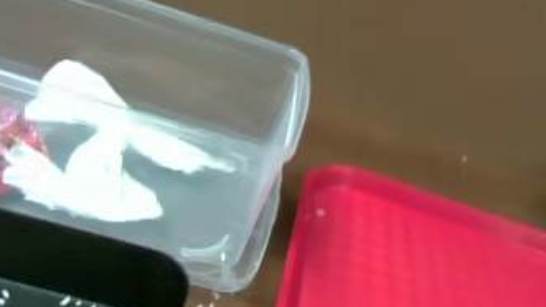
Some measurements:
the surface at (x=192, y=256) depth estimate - 34.4 cm
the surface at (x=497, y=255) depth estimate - 45.3 cm
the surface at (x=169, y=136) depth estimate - 28.2 cm
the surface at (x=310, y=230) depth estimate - 41.0 cm
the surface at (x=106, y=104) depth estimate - 28.2 cm
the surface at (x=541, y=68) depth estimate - 57.8 cm
